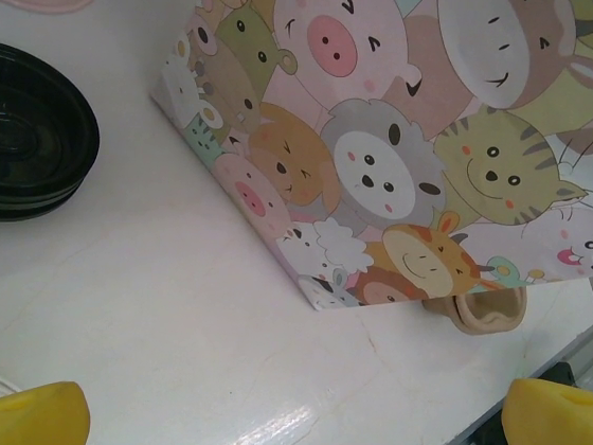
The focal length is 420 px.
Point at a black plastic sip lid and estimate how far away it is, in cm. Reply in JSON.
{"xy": [22, 125], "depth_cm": 22.8}
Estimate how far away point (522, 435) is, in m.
0.09
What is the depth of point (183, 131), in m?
0.30
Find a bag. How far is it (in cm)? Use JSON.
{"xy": [415, 146], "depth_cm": 18.8}
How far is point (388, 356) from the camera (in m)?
0.37
